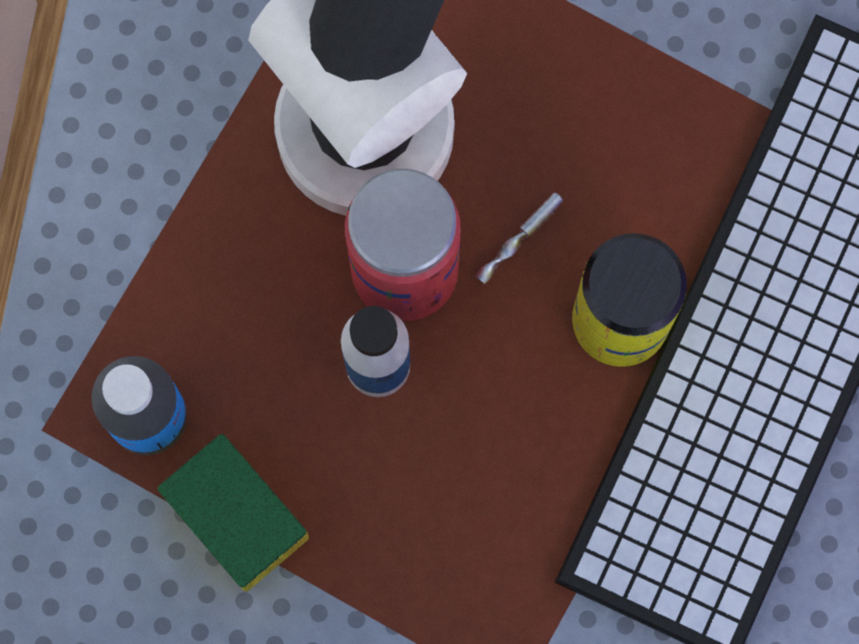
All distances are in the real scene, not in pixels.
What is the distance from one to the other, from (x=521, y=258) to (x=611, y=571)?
22.4cm

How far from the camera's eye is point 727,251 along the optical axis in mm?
1615

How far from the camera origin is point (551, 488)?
63.04 inches

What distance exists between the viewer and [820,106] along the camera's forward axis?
163.4cm

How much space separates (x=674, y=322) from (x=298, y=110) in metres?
0.293

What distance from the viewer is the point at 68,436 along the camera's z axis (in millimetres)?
1608

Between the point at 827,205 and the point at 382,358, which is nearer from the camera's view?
the point at 382,358

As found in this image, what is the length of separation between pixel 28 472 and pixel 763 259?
0.517 metres

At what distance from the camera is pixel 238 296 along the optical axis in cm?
162.7

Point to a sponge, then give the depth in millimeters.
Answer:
(233, 512), 1559 millimeters

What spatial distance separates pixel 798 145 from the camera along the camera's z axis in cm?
163.2

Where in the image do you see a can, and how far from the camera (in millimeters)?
(628,299), 1501 millimeters

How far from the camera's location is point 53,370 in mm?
1617

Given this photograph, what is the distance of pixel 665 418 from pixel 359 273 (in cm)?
23.2

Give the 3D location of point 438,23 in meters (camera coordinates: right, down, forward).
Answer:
(0.006, -0.209, 1.664)

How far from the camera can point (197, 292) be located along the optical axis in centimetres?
162.7

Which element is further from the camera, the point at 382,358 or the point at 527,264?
the point at 527,264

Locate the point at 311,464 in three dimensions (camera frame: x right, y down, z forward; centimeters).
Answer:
(-7.9, 9.6, 160.4)
